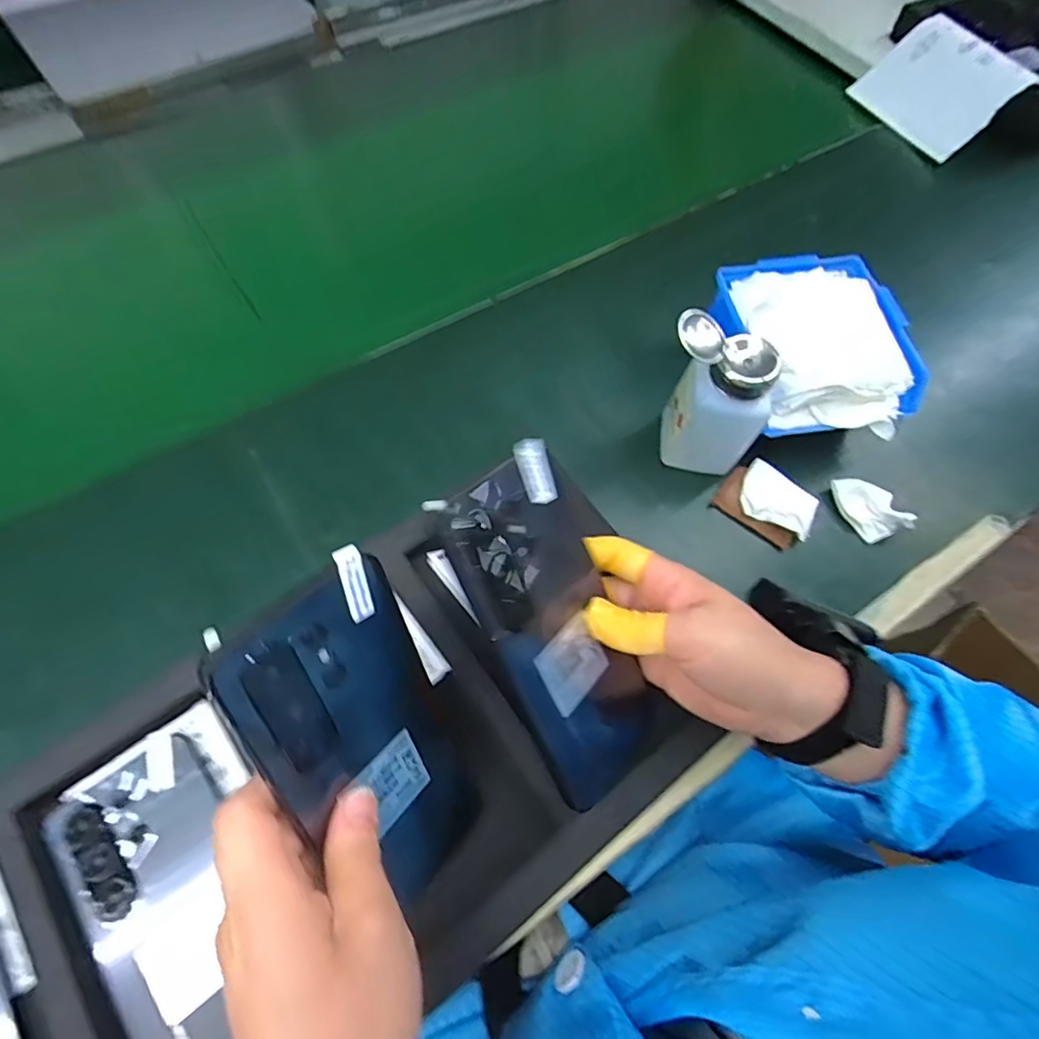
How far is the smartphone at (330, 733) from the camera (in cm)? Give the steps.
Edge pixels: (272, 610), (431, 880)
Actual span parallel to the image plane: about 13.7 cm
Apparent span = sqrt((431 - 272)^2 + (880 - 610)^2) = 313 px
Focal length: about 560 px
Distance from the camera = focal length * actual span / apparent span = 560 * 13.7 / 313 = 24.5 cm
